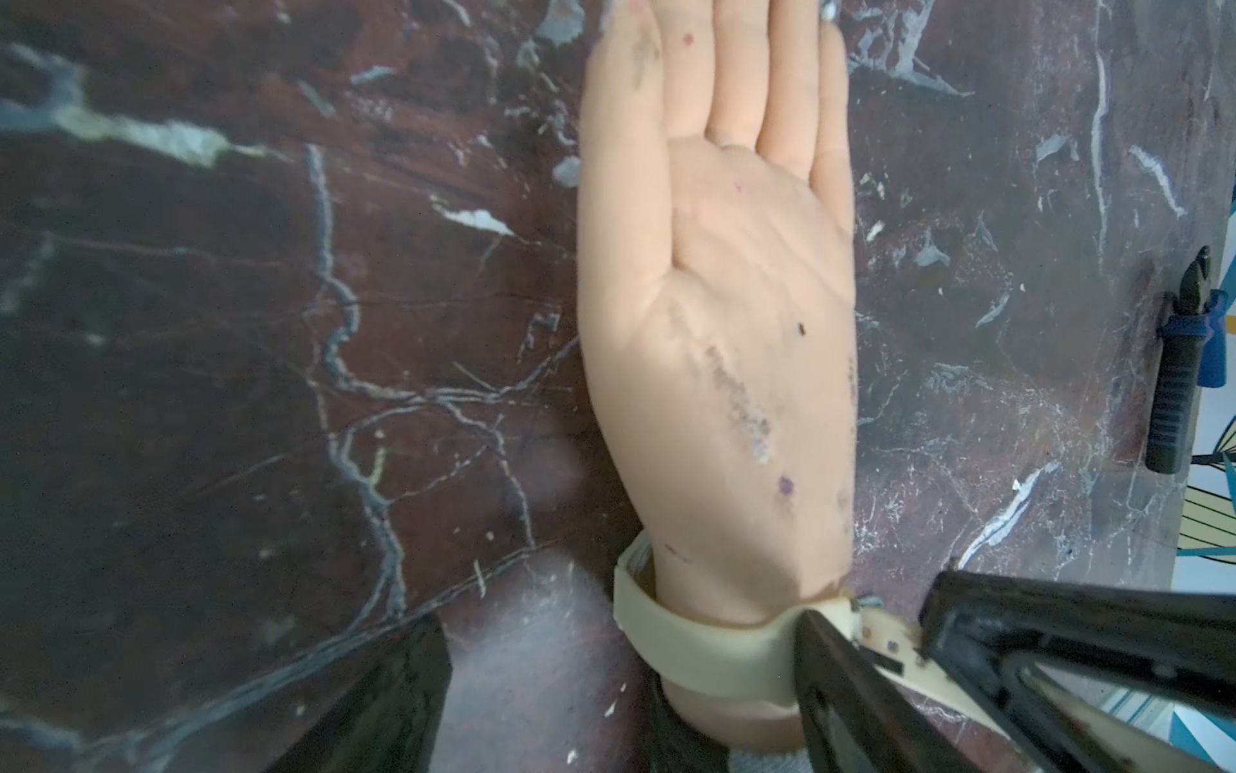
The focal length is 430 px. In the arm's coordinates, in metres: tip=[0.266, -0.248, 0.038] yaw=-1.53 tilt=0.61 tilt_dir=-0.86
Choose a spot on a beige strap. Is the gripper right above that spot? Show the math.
Beige strap: pixel (736, 664)
Going straight down, the gripper lands at: (571, 574)
Error right in the image: about 0.018 m
Error up in the image: about -0.003 m
Image right, in the arm's axes = (cos(yaw), sin(yaw)) = (cos(-1.53), sin(-1.53)) = (0.041, -0.999)
Image up, in the arm's axes = (-sin(yaw), cos(yaw)) = (0.999, 0.041)
Move = error right * image right + error up * image up = 0.018 * (0.041, -0.999) + (-0.003) * (0.999, 0.041) = (-0.002, -0.018) m
New position = tip + move = (0.266, -0.248) + (-0.002, -0.018) = (0.264, -0.266) m
Distance to move = sqrt((-0.002)^2 + (-0.018)^2) = 0.018 m
Lined up (within 0.02 m)? 0.018 < 0.02, so yes
